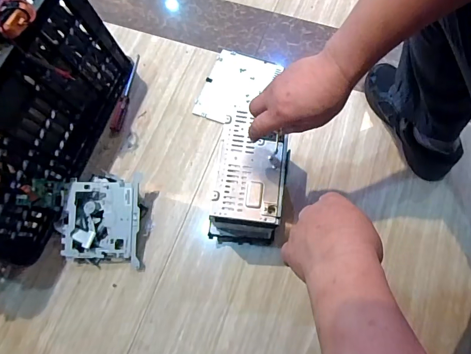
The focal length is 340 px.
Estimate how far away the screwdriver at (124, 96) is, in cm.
77.8
